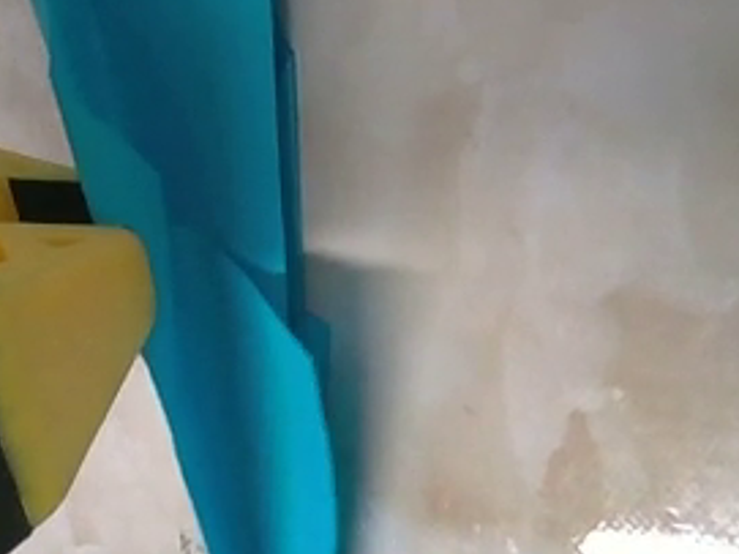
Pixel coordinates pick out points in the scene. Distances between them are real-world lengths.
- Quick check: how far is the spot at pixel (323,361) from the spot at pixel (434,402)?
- 22mm
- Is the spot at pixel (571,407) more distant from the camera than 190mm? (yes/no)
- no
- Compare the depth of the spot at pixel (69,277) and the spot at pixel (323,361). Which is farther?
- the spot at pixel (323,361)
